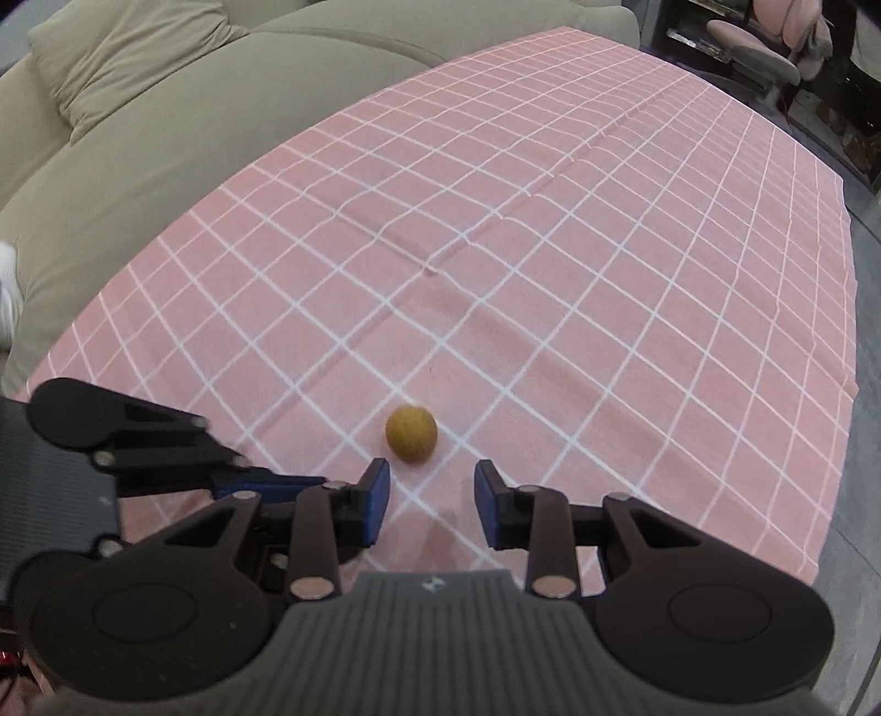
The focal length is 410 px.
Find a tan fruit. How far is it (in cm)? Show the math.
Position in the image: (412, 433)
Edges: (402, 461), (419, 406)
Span in the image = √((419 − 402)² + (461 − 406)²) = 58 px
Actual span ≈ 2.9 cm
Depth = focal length × actual span ÷ span in the image = 410 × 2.9 ÷ 58 = 20.5 cm
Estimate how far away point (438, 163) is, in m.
0.321
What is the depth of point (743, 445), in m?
0.204
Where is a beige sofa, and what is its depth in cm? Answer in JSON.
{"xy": [166, 110], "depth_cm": 42.4}
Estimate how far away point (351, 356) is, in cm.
23.8
